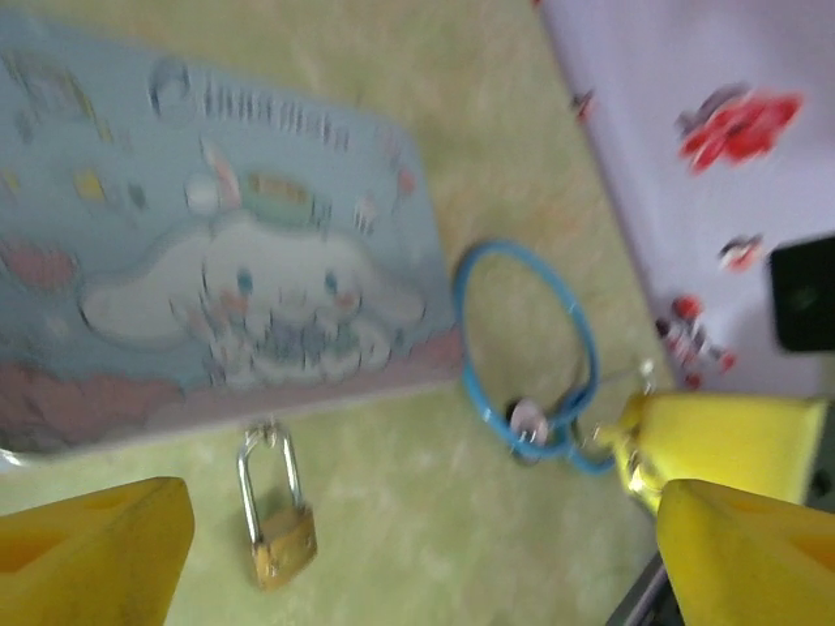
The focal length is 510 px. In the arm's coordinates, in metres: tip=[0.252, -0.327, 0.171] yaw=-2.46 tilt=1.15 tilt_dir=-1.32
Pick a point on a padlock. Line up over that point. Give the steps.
Padlock: at (277, 528)
Where the gripper would land: (152, 516)
Offset right in the picture ≈ 0.043 m
Offset up in the picture ≈ -0.003 m
Picture right, in the arm's axes = (cos(yaw), sin(yaw)) = (cos(-2.46), sin(-2.46)) = (-0.777, -0.630)
Picture up, in the arm's axes = (-sin(yaw), cos(yaw)) = (0.630, -0.777)
Move = offset right · picture right + offset up · picture up = 0.043 · (-0.777, -0.630) + (-0.003) · (0.630, -0.777) = (-0.035, -0.025) m
Target = tip + move = (0.252, -0.327) + (-0.035, -0.025) = (0.217, -0.352) m
Length of the move = √((-0.035)² + (-0.025)²) = 0.043 m
Lined up before moving (within 0.02 m)? 0.043 ≥ 0.02, so no
